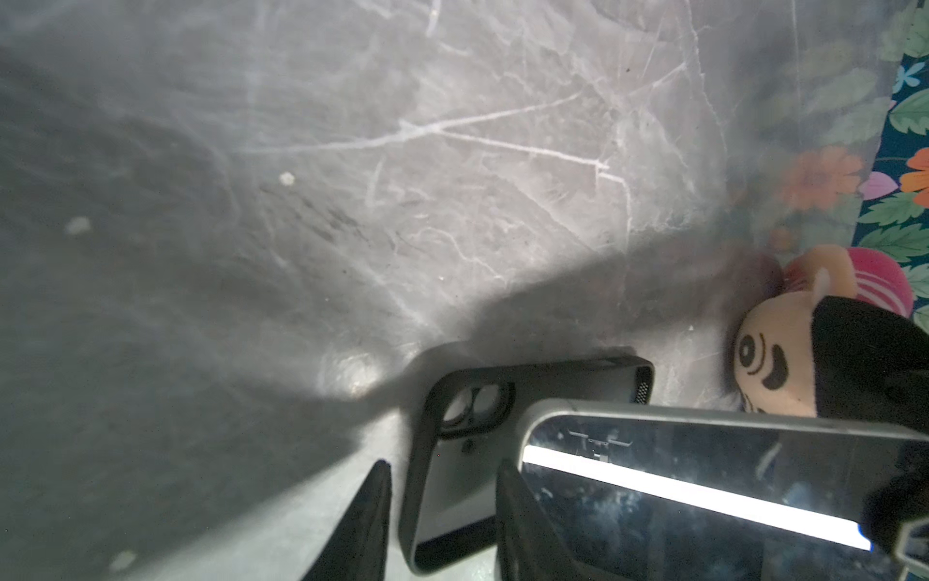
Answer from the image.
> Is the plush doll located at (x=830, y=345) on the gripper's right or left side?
right
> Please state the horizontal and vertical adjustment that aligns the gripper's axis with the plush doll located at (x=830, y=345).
right by 24.2 cm, down by 2.9 cm
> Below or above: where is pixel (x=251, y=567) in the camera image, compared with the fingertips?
below
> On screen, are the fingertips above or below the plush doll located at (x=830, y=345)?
below
